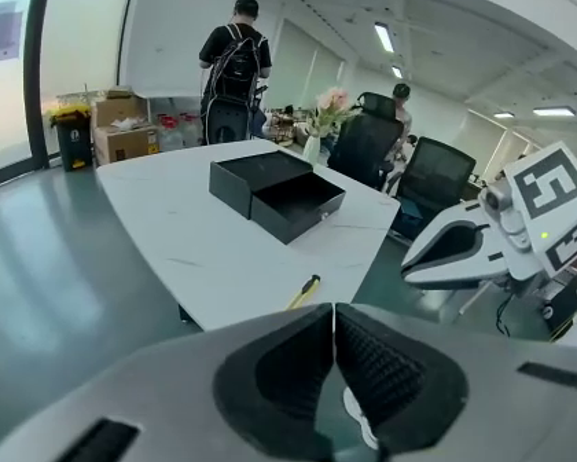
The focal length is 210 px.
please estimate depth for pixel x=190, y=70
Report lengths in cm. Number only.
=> 214.3
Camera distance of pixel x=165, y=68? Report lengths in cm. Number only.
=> 191.1
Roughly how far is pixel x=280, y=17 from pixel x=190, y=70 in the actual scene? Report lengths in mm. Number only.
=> 1946
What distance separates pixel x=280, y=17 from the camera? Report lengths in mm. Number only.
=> 2495
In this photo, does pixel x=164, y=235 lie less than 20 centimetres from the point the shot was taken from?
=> no
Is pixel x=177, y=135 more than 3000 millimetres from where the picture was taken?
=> no
